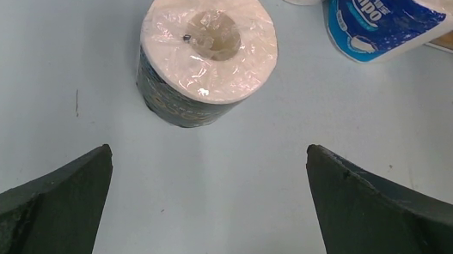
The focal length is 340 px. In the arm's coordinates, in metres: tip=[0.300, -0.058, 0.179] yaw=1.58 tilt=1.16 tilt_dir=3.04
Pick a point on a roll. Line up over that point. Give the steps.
Roll: at (210, 44)
Spot straight below the gripper: (164, 177)
Gap right in the image ≈ 0.018 m
Gap up in the image ≈ 0.086 m
Image right, in the arm's axes = (cos(yaw), sin(yaw)) = (cos(1.58), sin(1.58)) = (-0.009, 1.000)
Image up, in the arm's axes = (-sin(yaw), cos(yaw)) = (-1.000, -0.009)
Move = gap right · image right + gap up · image up = 0.018 · (-0.009, 1.000) + 0.086 · (-1.000, -0.009) = (-0.086, 0.017) m
New position = tip + move = (0.300, -0.058) + (-0.086, 0.017) = (0.214, -0.041) m
Distance to move = √((-0.086)² + 0.017²) = 0.088 m
Lined up to begin with (within 0.02 m)? 0.088 ≥ 0.02, so no
